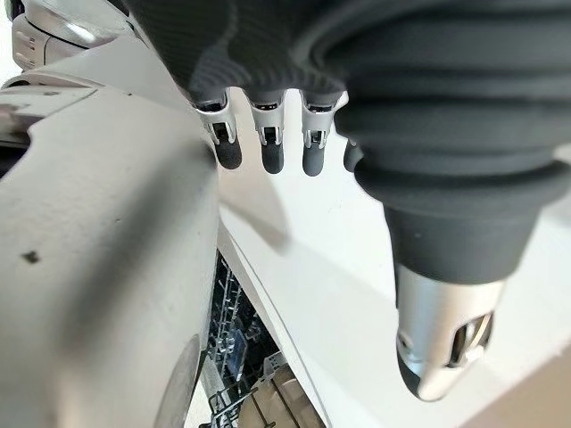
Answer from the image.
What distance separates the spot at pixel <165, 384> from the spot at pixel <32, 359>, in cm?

4.8

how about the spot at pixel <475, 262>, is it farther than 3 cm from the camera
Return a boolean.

true

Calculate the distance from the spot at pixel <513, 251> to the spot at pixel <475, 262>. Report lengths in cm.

0.8

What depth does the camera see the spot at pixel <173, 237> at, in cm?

10.8

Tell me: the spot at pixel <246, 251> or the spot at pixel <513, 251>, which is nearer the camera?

spot at pixel <513, 251>

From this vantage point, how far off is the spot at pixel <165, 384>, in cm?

10.2

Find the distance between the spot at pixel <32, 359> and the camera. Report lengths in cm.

6.4

